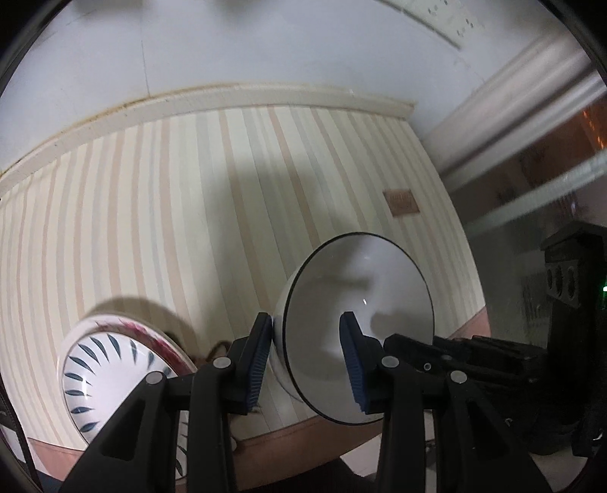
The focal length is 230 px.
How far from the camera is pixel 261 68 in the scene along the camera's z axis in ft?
0.911

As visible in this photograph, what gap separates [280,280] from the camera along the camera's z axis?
0.932 feet

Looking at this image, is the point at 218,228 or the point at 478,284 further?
the point at 478,284

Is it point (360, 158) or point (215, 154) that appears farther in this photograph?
point (360, 158)

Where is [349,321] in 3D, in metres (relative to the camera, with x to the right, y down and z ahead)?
(0.020, 0.029, 0.100)

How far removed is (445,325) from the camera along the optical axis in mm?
351

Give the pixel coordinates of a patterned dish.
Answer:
(110, 364)

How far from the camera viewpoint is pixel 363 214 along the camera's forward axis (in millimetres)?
349

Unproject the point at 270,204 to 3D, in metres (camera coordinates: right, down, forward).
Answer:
(-0.046, -0.070, 0.306)

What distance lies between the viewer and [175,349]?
18.6 cm

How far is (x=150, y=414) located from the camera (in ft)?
0.151

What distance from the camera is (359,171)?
371mm

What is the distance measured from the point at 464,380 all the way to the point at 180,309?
0.880 feet

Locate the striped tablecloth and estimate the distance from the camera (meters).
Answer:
(170,227), 0.257 meters

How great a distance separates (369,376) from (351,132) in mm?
433

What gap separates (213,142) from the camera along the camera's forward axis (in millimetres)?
304

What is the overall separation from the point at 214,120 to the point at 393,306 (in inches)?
14.56

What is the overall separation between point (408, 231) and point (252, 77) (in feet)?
1.217
